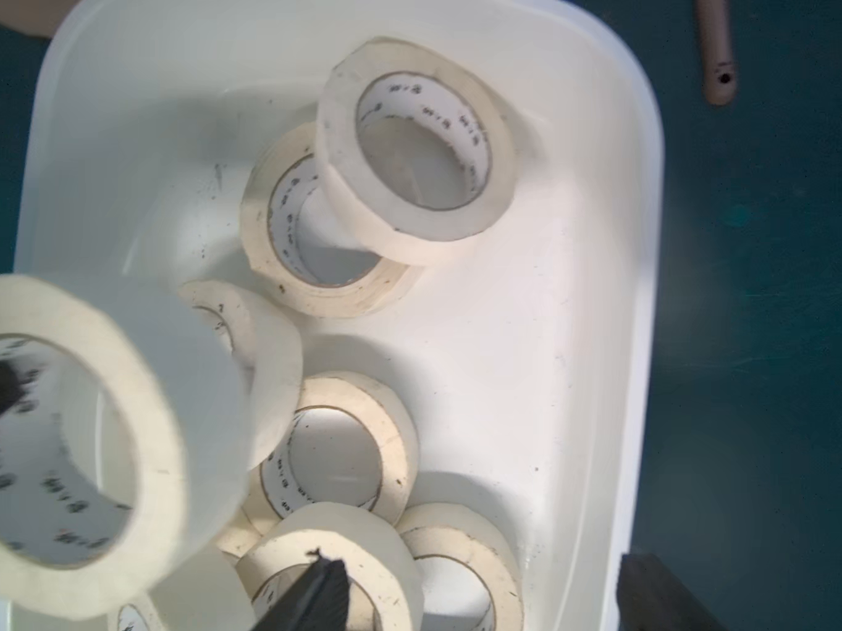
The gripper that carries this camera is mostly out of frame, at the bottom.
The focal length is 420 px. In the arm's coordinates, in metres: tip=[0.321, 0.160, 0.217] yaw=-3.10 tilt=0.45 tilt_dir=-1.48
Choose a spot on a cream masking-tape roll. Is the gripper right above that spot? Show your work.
Cream masking-tape roll: at (60, 549)
Spot straight below the gripper: (479, 430)
Offset right in the image ≈ -0.155 m
Offset up in the image ≈ -0.018 m
Image right, in the arm's axes = (cos(yaw), sin(yaw)) = (cos(-3.10), sin(-3.10)) = (-0.999, -0.042)
Image up, in the arm's axes = (-sin(yaw), cos(yaw)) = (0.042, -0.999)
Move = offset right × image right + offset up × image up = -0.155 × (-0.999, -0.042) + (-0.018) × (0.042, -0.999) = (0.154, 0.024) m
Goal = tip + move = (0.321, 0.160) + (0.154, 0.024) = (0.475, 0.184) m
Distance to move = √(0.154² + 0.024²) = 0.156 m
Lined up (within 0.02 m)? 0.156 ≥ 0.02, so no
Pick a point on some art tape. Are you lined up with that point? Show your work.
Art tape: at (282, 183)
Spot straight below the gripper: (479, 430)
Offset right in the image ≈ -0.128 m
Offset up in the image ≈ 0.152 m
Image right, in the arm's axes = (cos(yaw), sin(yaw)) = (cos(-3.10), sin(-3.10)) = (-0.999, -0.042)
Image up, in the arm's axes = (-sin(yaw), cos(yaw)) = (0.042, -0.999)
Move = offset right × image right + offset up × image up = -0.128 × (-0.999, -0.042) + 0.152 × (0.042, -0.999) = (0.134, -0.146) m
Goal = tip + move = (0.321, 0.160) + (0.134, -0.146) = (0.455, 0.014) m
Distance to move = √(0.134² + (-0.146)²) = 0.198 m
Lined up (within 0.02 m)? 0.198 ≥ 0.02, so no
